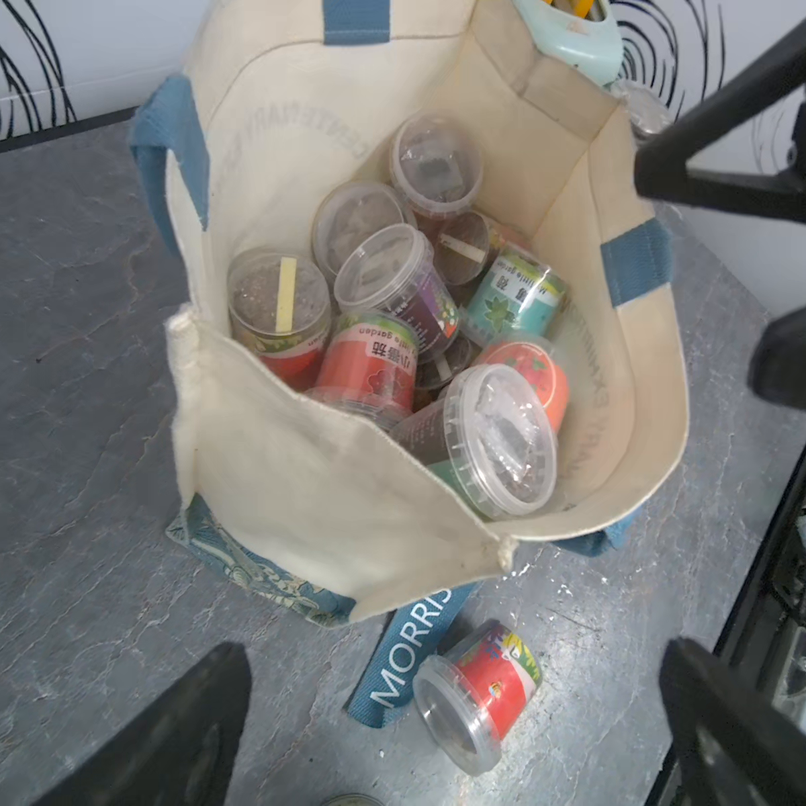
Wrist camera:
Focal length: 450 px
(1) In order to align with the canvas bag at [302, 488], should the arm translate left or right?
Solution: left
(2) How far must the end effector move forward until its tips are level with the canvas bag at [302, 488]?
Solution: 7.8 cm
